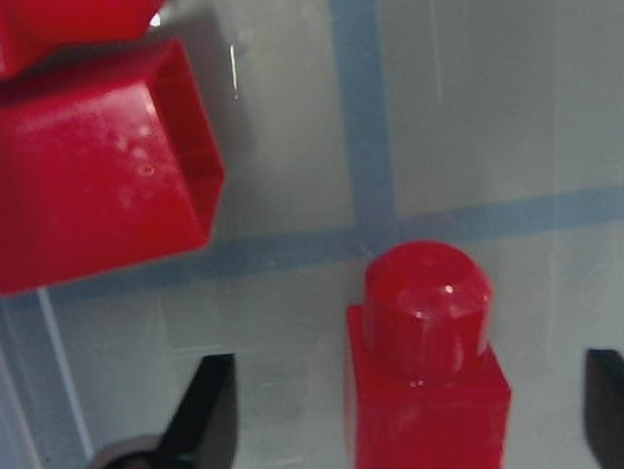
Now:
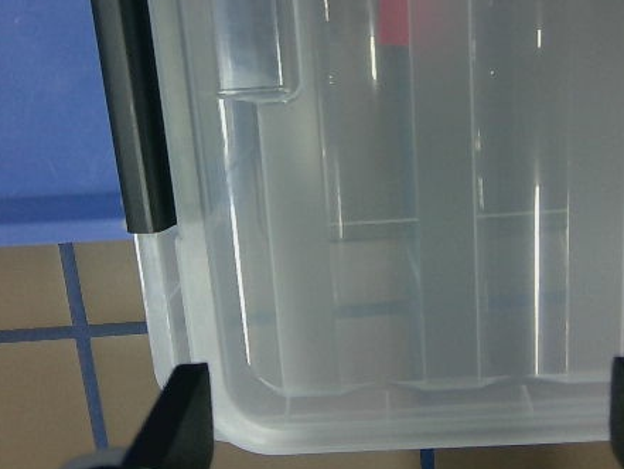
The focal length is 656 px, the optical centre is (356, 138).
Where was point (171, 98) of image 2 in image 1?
out of view
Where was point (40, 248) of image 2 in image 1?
out of view
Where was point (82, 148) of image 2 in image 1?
out of view
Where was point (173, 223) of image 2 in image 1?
out of view
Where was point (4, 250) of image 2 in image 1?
out of view
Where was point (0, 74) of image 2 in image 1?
out of view
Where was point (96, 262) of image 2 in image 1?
out of view
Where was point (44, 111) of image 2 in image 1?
out of view
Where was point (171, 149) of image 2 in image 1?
out of view
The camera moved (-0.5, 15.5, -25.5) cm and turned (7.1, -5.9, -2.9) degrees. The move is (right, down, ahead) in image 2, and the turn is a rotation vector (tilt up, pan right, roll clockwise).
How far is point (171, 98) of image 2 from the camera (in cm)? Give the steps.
In image 1: out of view, so can't triangulate
Depth by eye: about 25.6 cm
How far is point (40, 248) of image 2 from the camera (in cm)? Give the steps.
In image 1: out of view, so can't triangulate
Depth by eye: about 45.0 cm
